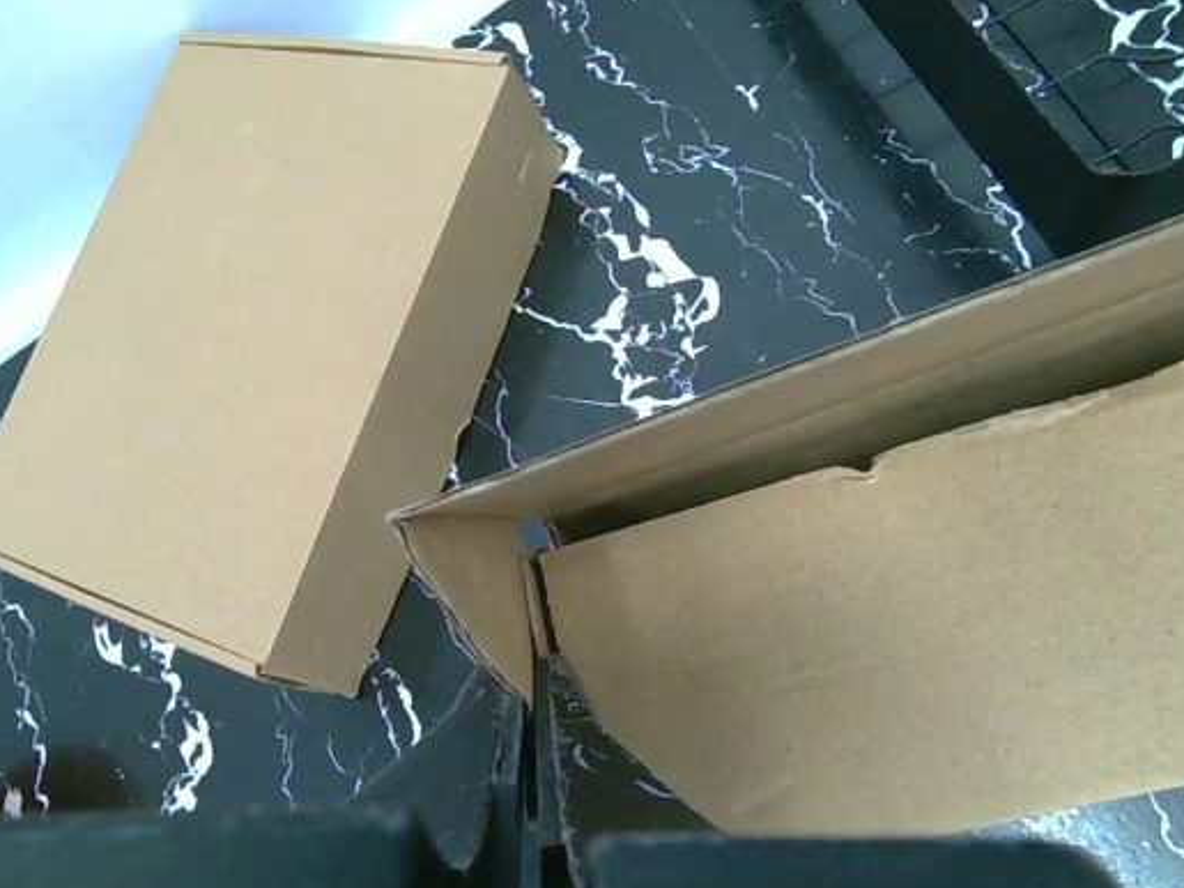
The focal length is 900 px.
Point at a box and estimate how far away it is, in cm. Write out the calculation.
Location: (254, 378)
Edge pixels: (147, 629), (392, 46)
Size in pixels = sqrt((392 - 147)^2 + (629 - 46)^2) = 632 px
True size: about 25.8 cm
Depth = focal length * true size / size in pixels = 900 * 25.8 / 632 = 36.7 cm
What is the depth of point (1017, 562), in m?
0.150
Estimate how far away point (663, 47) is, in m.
0.404
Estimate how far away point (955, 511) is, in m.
0.152
